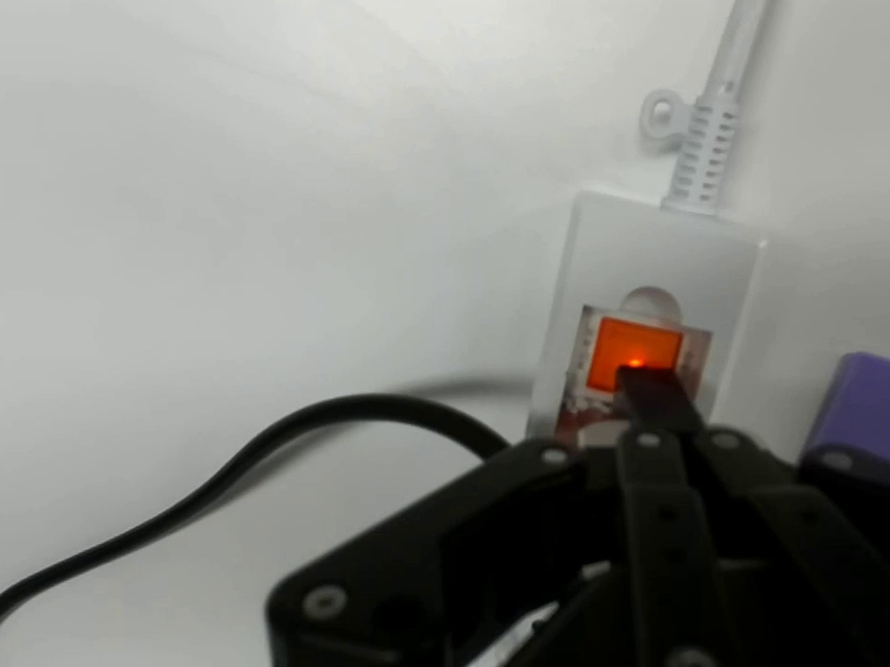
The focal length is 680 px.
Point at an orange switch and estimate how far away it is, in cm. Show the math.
Location: (637, 346)
Endpoints: (593, 351), (674, 368)
Apparent size = sqrt((674 - 593)**2 + (368 - 351)**2) = 83 px
Actual size ~ 2.1 cm
Distance from the camera = focal length * actual size / apparent size = 680 * 2.1 / 83 = 17.2 cm
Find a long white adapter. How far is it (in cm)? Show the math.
Location: (661, 262)
Endpoints: (576, 202), (764, 244)
Apparent size = sqrt((764 - 576)**2 + (244 - 202)**2) = 193 px
Actual size ~ 4.7 cm
Distance from the camera = focal length * actual size / apparent size = 680 * 4.7 / 193 = 16.6 cm
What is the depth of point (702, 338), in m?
0.171
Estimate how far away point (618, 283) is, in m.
0.170
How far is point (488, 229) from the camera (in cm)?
21.0
